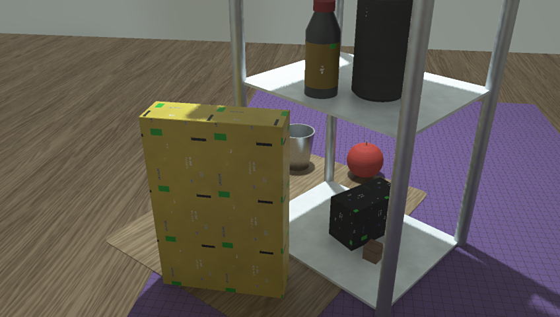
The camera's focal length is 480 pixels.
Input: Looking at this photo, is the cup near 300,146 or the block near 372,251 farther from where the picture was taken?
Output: the cup
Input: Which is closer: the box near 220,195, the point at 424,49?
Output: the point at 424,49
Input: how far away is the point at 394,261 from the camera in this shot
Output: 65.4 cm
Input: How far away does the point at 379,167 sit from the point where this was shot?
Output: 103.5 cm
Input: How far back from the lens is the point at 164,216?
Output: 70.7 cm
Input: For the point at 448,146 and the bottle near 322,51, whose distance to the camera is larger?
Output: the point at 448,146
